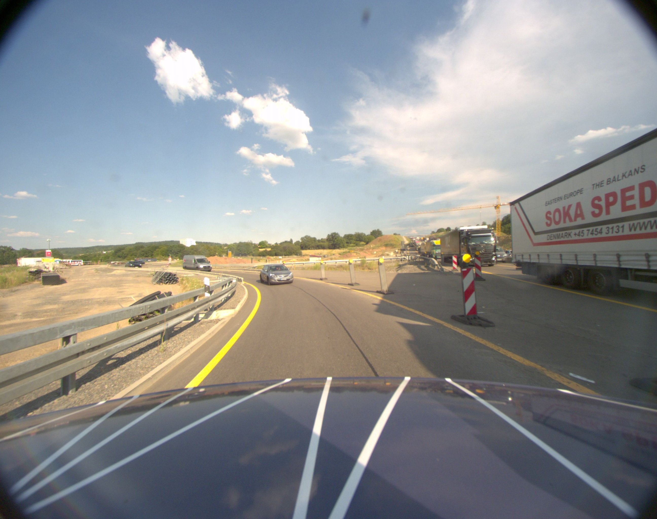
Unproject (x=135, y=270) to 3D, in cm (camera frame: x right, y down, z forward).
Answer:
(-3512, 144, 4183)

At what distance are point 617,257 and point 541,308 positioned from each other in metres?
2.24

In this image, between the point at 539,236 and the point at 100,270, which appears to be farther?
the point at 100,270

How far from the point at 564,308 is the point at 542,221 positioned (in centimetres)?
473

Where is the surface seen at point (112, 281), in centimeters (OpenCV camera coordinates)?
(-2448, 221, 2602)

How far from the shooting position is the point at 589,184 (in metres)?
6.86

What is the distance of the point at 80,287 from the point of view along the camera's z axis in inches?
874

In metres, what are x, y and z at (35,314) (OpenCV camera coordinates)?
(-16.84, 2.98, 13.22)

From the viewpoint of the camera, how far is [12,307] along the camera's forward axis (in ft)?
48.8

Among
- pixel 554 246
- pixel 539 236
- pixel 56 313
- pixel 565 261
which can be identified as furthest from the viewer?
pixel 56 313

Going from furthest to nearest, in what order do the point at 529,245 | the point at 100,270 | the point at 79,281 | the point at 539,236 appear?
the point at 100,270 > the point at 79,281 > the point at 529,245 > the point at 539,236

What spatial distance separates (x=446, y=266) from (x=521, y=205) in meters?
16.8

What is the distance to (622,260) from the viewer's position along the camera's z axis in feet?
19.5

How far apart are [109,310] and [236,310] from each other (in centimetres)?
1146

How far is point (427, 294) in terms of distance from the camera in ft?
31.5

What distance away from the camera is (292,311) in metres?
7.83

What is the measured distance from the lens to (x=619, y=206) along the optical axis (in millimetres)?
5951

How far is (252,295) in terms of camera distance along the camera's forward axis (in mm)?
12717

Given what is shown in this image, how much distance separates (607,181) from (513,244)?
20.6 feet

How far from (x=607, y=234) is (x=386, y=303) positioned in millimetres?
6348

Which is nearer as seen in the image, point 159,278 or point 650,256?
point 650,256

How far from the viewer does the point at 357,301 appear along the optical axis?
30.0 ft

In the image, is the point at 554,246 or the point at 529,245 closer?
the point at 554,246
